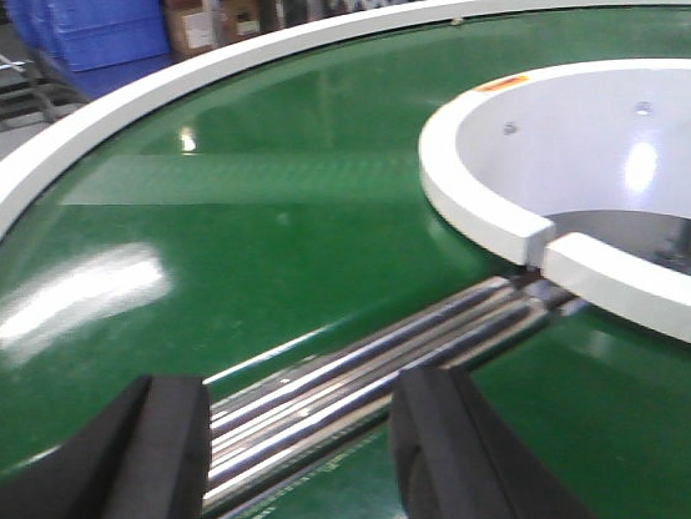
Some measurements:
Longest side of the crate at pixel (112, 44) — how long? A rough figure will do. 0.5 meters
